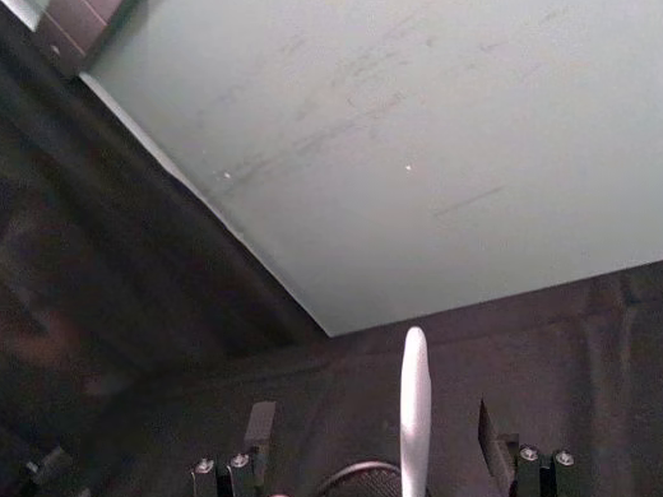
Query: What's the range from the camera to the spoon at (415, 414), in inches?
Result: 6.7 in
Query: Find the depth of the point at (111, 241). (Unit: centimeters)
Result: 91.6 cm
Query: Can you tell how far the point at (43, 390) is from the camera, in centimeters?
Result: 86.2 cm
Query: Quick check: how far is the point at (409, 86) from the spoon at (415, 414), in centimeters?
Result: 57.0 cm
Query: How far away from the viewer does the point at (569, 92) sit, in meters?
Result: 0.587 m
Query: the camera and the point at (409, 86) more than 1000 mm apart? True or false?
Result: false
